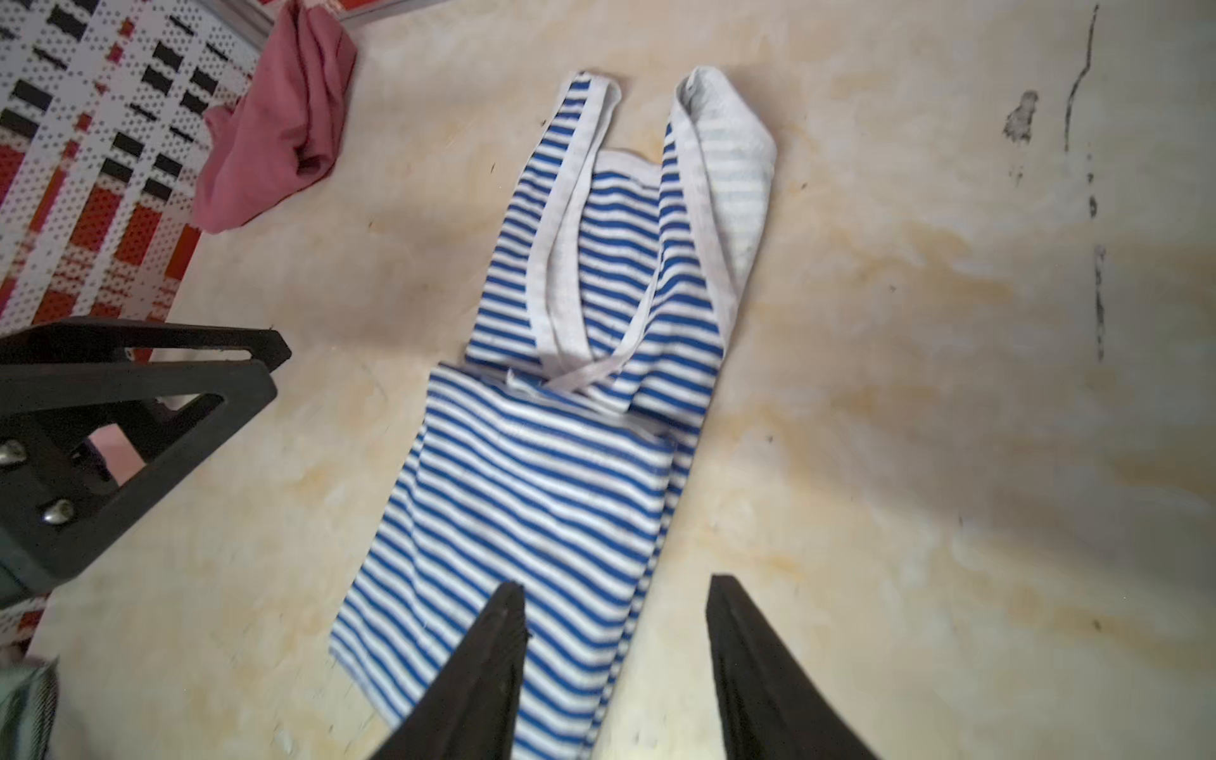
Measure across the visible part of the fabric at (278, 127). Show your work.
Physical size ≈ 24.5 cm
Edges: (203, 229), (347, 34)
Apparent size = √((347 - 203)² + (229 - 34)²) = 242 px
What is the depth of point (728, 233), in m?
0.218
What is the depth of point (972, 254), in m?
0.179
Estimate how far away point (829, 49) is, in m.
0.230
